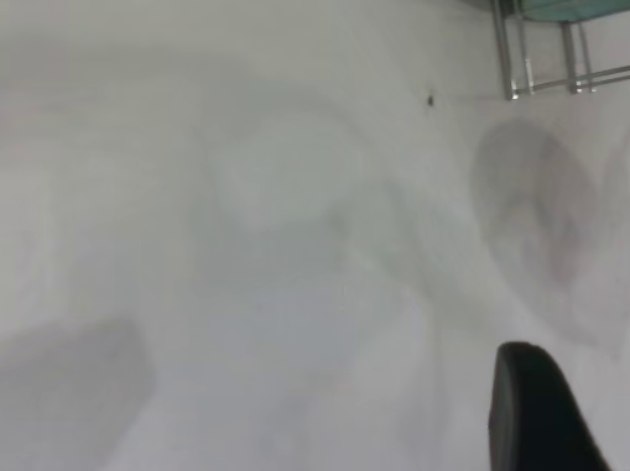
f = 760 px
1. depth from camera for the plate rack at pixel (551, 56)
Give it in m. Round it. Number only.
0.42
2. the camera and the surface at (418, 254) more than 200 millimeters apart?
yes
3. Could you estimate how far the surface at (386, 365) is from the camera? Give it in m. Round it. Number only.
0.28
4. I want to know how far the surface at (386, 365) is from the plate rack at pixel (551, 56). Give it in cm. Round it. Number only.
23
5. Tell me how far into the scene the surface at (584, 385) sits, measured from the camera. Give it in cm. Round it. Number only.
44
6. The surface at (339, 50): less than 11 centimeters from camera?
no
